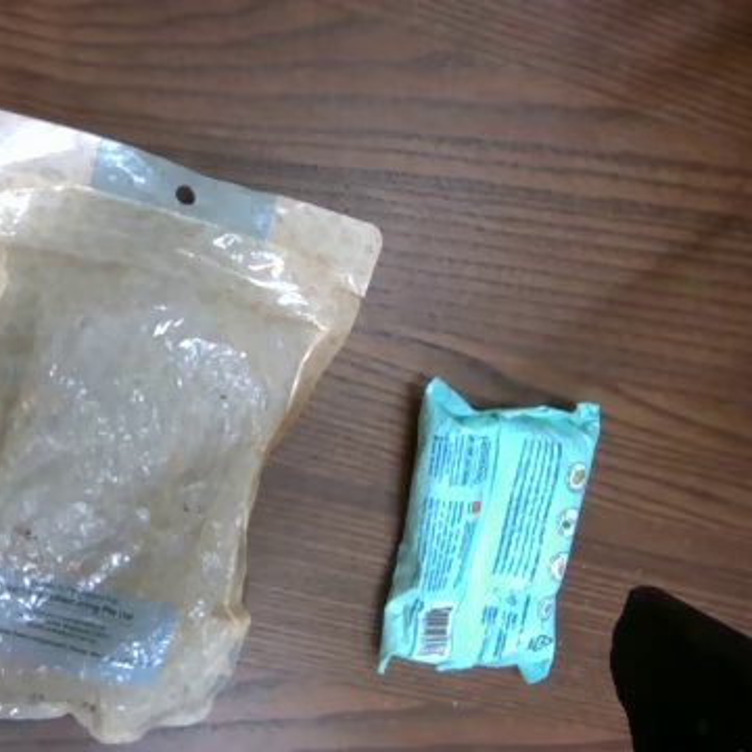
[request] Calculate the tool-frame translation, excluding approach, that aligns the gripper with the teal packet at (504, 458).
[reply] Right: 8.9 cm and down: 7.8 cm.
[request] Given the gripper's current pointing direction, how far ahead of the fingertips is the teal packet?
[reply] 16.2 cm.
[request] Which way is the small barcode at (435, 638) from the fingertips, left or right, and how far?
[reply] Right: 6.4 cm.
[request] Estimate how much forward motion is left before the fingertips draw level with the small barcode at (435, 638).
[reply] 14.0 cm.
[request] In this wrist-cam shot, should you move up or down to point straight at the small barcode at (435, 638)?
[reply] Down.
